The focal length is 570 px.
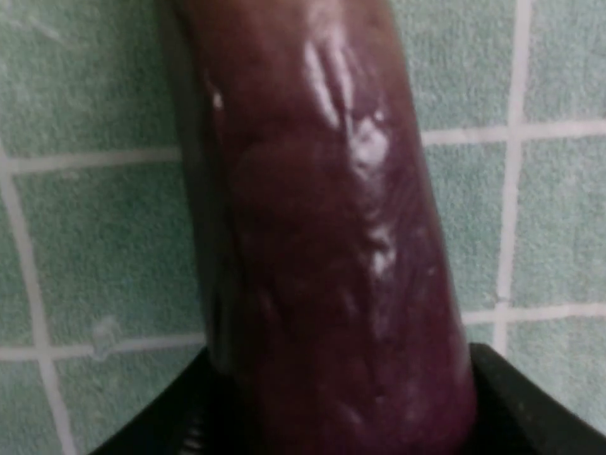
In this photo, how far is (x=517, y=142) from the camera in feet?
0.36

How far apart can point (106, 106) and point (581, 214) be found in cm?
9.4

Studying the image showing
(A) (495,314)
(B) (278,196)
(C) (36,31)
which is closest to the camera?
(B) (278,196)

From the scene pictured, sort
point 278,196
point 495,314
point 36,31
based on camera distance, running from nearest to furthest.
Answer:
1. point 278,196
2. point 36,31
3. point 495,314

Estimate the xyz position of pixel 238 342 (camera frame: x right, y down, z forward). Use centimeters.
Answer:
(-0.9, 1.6, 8.1)

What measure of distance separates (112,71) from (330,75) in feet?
0.15

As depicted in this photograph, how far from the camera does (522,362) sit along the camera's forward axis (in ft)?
0.41

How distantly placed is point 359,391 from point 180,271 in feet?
0.17

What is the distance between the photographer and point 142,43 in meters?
0.10

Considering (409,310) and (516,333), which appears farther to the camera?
(516,333)

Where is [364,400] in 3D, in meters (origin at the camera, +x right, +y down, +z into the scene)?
(0.008, 0.024, 0.077)

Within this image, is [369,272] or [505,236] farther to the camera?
[505,236]

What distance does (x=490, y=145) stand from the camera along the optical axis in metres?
0.11

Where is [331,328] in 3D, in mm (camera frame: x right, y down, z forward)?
(4, 14, 77)

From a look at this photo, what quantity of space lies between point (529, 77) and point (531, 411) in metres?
0.06

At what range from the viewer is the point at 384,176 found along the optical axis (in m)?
0.08

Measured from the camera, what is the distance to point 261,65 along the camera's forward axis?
76 mm

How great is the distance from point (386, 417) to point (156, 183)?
0.199 feet

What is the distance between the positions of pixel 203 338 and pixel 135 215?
0.03m

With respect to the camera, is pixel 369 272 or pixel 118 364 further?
pixel 118 364

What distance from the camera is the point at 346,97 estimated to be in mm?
77

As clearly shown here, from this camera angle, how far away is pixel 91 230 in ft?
0.37

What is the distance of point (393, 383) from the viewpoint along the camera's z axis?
0.257 ft
